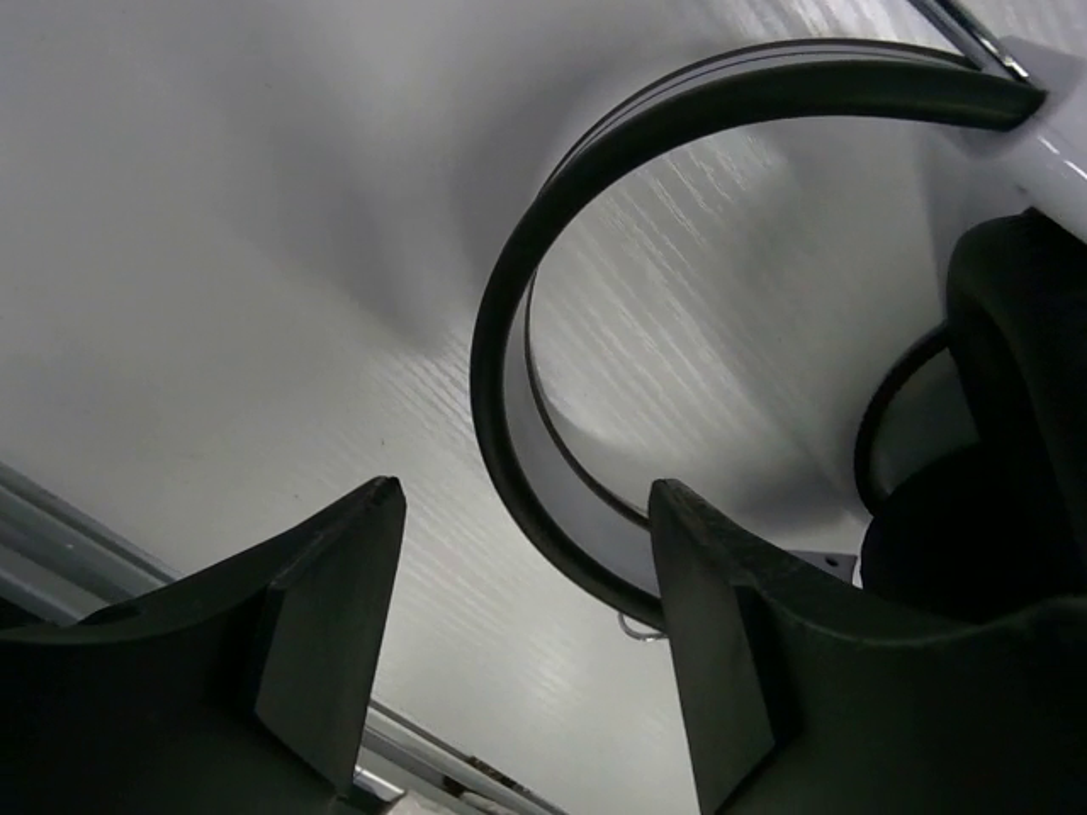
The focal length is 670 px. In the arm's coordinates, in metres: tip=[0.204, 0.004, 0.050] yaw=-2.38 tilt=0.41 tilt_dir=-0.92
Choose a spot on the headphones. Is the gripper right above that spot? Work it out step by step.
Headphones: pixel (968, 525)
Spot straight below the gripper: (521, 456)
Gap right in the picture ≈ 0.118 m
Gap up in the picture ≈ -0.024 m
Picture right, in the arm's axes = (cos(yaw), sin(yaw)) = (cos(-2.38), sin(-2.38)) = (-0.724, -0.690)
Picture up, in the arm's axes = (-sin(yaw), cos(yaw)) = (0.690, -0.724)
Move = gap right × picture right + gap up × picture up = 0.118 × (-0.724, -0.690) + (-0.024) × (0.690, -0.724) = (-0.102, -0.064) m
Goal = tip + move = (0.204, 0.004) + (-0.102, -0.064) = (0.102, -0.060) m
Length of the move = √((-0.102)² + (-0.064)²) = 0.120 m
Lined up (within 0.02 m)? 0.120 ≥ 0.02, so no
